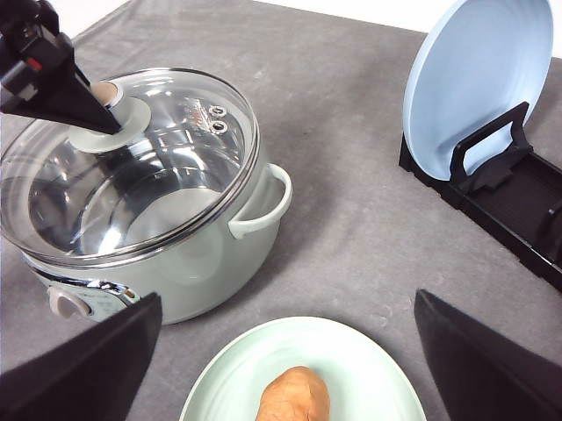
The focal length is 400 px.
1. Straight-line distance, point (206,103) to point (401,121)? I need it in centimeters. Return JSON.
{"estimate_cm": 27.2}
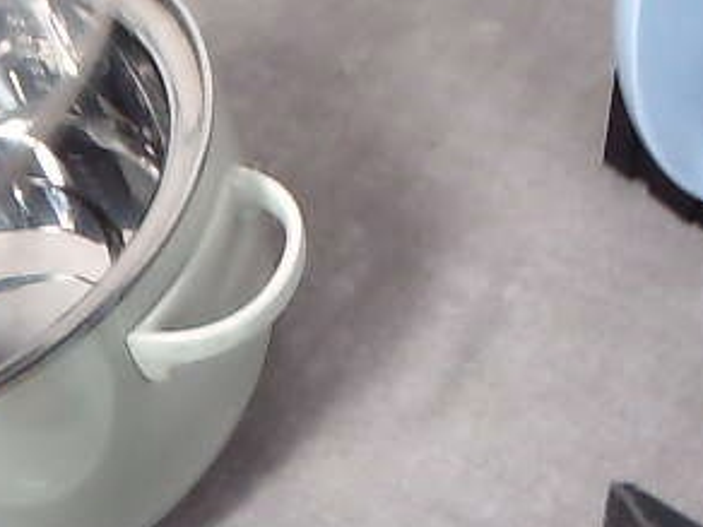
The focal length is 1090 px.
2. Straight-line distance, point (311,92) to point (699,119)? I need it in centimeters. Return JSON.
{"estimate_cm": 19.2}
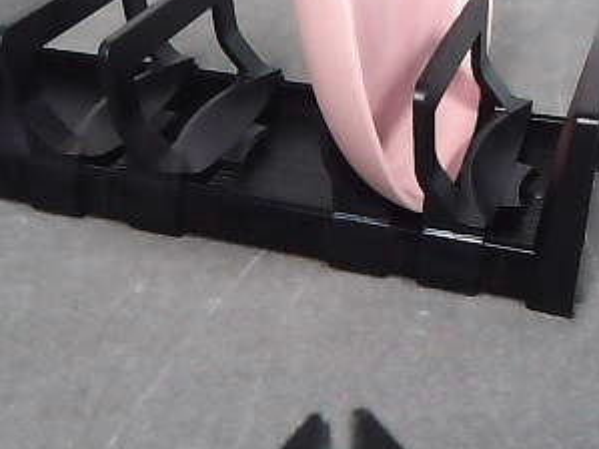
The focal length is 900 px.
3. Straight-line distance, point (435,329) to point (205,407)? I need it in centimeters. Return JSON.
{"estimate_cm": 8.5}
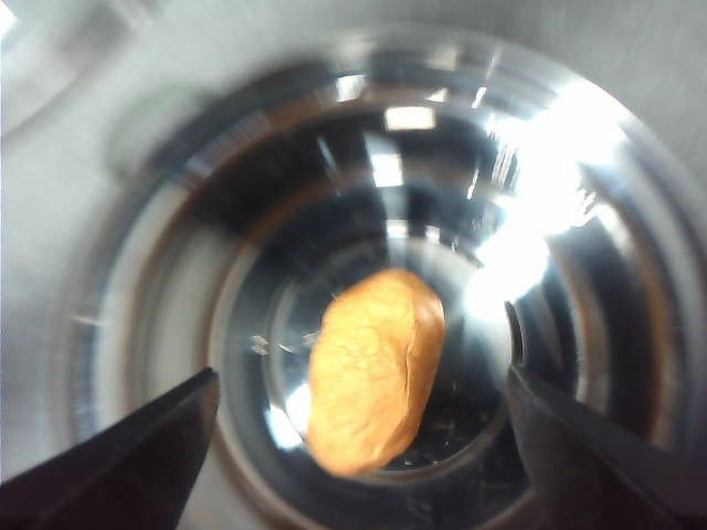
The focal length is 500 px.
4. Straight-line distance, point (604,465) to point (392,36)? I need it in centimeters. Return JSON.
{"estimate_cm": 16.5}
